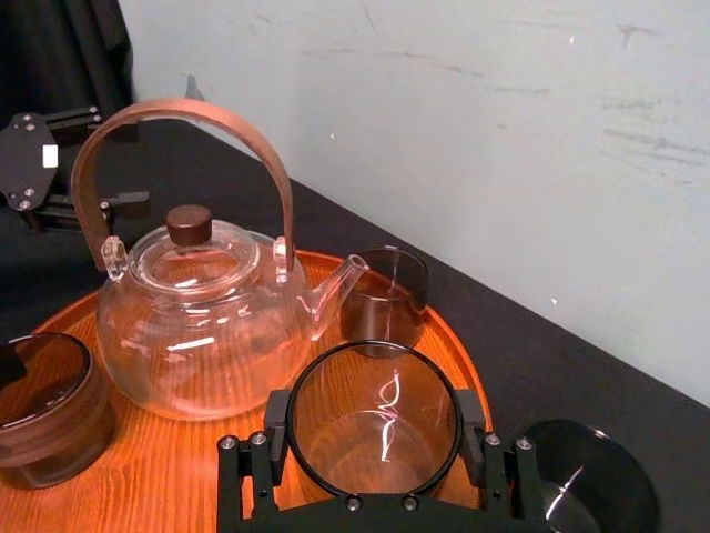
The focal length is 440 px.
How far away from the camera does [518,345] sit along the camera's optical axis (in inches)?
14.02

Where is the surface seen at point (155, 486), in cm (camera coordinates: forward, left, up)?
(24.9, 11.6, -12.3)

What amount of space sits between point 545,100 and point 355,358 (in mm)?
253

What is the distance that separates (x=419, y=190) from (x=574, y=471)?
0.951 feet

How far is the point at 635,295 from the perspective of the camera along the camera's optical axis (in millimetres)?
330

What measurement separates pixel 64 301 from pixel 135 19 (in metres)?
0.655

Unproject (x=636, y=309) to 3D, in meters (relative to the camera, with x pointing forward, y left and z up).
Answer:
(0.333, -0.214, -0.028)

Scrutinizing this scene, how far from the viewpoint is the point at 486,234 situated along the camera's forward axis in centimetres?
40.8

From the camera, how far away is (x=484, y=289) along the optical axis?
1.372 feet

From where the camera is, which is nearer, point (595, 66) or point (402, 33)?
point (595, 66)

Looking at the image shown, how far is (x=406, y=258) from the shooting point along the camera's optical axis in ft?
1.143

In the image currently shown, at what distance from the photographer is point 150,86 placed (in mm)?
869

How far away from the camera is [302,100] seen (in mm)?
531

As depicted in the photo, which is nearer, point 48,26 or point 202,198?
point 202,198

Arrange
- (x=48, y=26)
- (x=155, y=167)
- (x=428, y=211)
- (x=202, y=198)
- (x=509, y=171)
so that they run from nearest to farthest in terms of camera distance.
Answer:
(x=509, y=171), (x=428, y=211), (x=202, y=198), (x=155, y=167), (x=48, y=26)

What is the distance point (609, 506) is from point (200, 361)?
0.236 m

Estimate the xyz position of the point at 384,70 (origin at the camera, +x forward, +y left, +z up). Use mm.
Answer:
(420, -26, 196)

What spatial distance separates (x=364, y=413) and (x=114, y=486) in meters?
0.159

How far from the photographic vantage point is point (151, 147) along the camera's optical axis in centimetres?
68.8

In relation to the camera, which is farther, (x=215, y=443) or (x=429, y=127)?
(x=429, y=127)

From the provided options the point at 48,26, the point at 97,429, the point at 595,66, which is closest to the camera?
the point at 97,429

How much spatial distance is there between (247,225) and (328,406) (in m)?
0.344

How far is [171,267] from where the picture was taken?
0.262m
